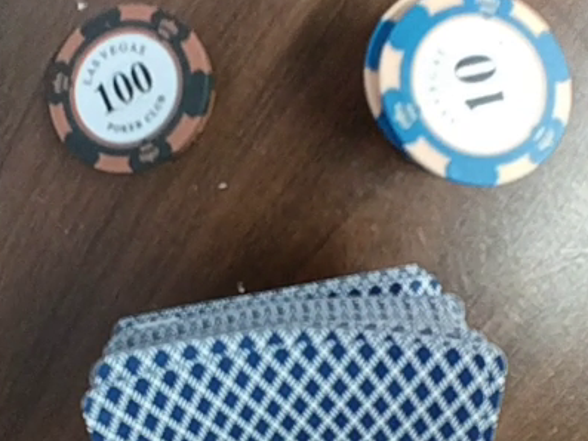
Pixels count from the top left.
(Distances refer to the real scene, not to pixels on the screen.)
### How far is pixel (453, 163) to pixel (165, 194)? Round it.
Straight line: 3 inches.

### need distance pixel (76, 67) to pixel (569, 428)
Round it.
Estimated: 7 inches.

### Guess how far pixel (453, 163) is from the lens. Round it.
Roughly 4 inches from the viewpoint.

### What's the z-distance of pixel (76, 67) from the camera? Round it.
I'd say 4 inches.

